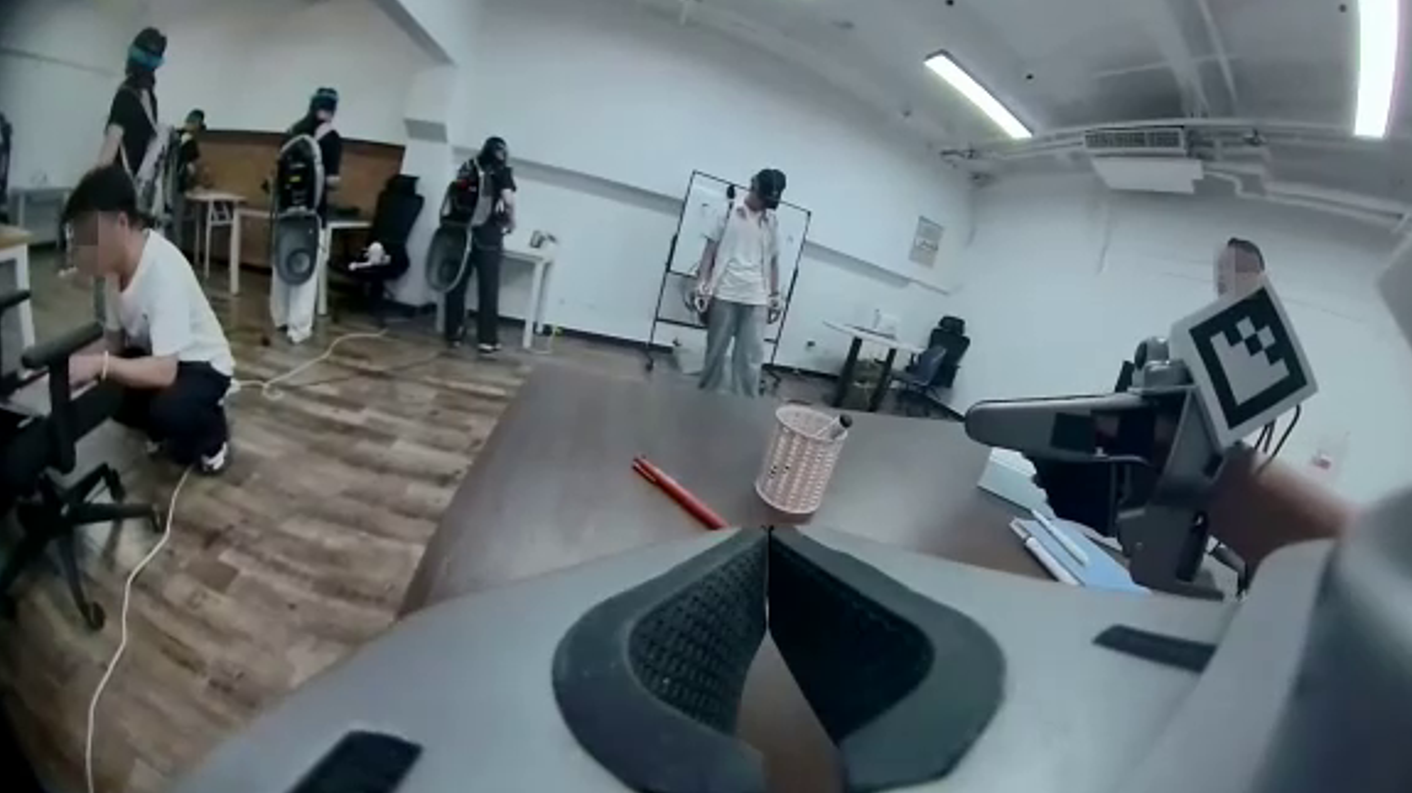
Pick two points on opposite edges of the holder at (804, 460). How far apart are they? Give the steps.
Actual size ≈ 7.7 cm
Edges: (767, 450), (833, 470)
Apparent size = √((833 - 767)² + (470 - 450)²) = 69 px
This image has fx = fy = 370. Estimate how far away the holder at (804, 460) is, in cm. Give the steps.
Depth = focal length · actual size / apparent size = 370 · 7.7 / 69 = 41.3 cm
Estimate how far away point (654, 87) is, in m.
2.803
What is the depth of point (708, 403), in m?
0.651
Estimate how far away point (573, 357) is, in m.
2.720
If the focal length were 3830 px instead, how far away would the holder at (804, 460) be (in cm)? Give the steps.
Depth = focal length · actual size / apparent size = 3830 · 7.7 / 69 = 427.4 cm
